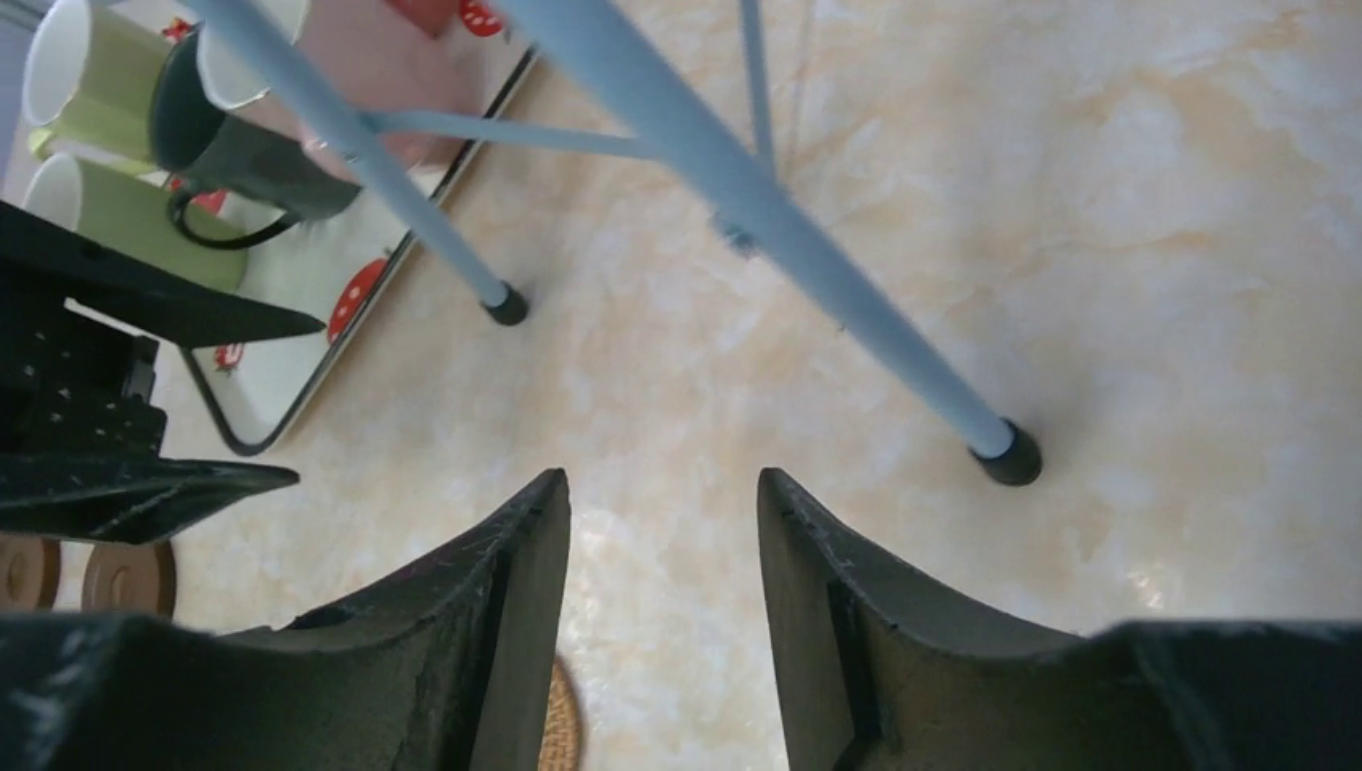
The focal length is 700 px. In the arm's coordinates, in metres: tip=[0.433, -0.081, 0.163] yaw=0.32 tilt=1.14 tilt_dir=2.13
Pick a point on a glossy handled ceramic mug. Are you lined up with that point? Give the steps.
Glossy handled ceramic mug: pixel (87, 199)
Going straight down, the gripper lands at: (837, 509)
Gap right in the picture ~ -0.403 m
Gap up in the picture ~ 0.180 m
Picture right, in the arm's axes = (cos(yaw), sin(yaw)) = (cos(0.32), sin(0.32)) = (0.949, 0.315)
Picture up, in the arm's axes = (-sin(yaw), cos(yaw)) = (-0.315, 0.949)
Move = gap right * picture right + gap up * picture up = -0.403 * (0.949, 0.315) + 0.180 * (-0.315, 0.949) = (-0.439, 0.044) m
New position = tip + move = (0.433, -0.081) + (-0.439, 0.044) = (-0.006, -0.037) m
Distance to move = sqrt((-0.439)**2 + 0.044**2) = 0.441 m
Lined up (within 0.02 m)? 0.441 >= 0.02, so no
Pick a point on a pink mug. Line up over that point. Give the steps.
Pink mug: pixel (389, 71)
Going straight down, the gripper lands at: (837, 509)
Gap right in the picture ~ -0.213 m
Gap up in the picture ~ 0.231 m
Picture right, in the arm's axes = (cos(yaw), sin(yaw)) = (cos(0.32), sin(0.32)) = (0.949, 0.315)
Picture up, in the arm's axes = (-sin(yaw), cos(yaw)) = (-0.315, 0.949)
Move = gap right * picture right + gap up * picture up = -0.213 * (0.949, 0.315) + 0.231 * (-0.315, 0.949) = (-0.275, 0.152) m
New position = tip + move = (0.433, -0.081) + (-0.275, 0.152) = (0.158, 0.071) m
Distance to move = sqrt((-0.275)**2 + 0.152**2) = 0.314 m
Lined up already (within 0.02 m)? 0.314 >= 0.02, so no
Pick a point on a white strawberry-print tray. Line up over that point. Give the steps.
White strawberry-print tray: pixel (318, 272)
Going straight down, the gripper lands at: (837, 509)
Gap right in the picture ~ -0.333 m
Gap up in the picture ~ 0.159 m
Picture right, in the arm's axes = (cos(yaw), sin(yaw)) = (cos(0.32), sin(0.32)) = (0.949, 0.315)
Picture up, in the arm's axes = (-sin(yaw), cos(yaw)) = (-0.315, 0.949)
Move = gap right * picture right + gap up * picture up = -0.333 * (0.949, 0.315) + 0.159 * (-0.315, 0.949) = (-0.366, 0.046) m
New position = tip + move = (0.433, -0.081) + (-0.366, 0.046) = (0.067, -0.035) m
Distance to move = sqrt((-0.366)**2 + 0.046**2) = 0.369 m
Lined up already (within 0.02 m)? 0.369 >= 0.02, so no
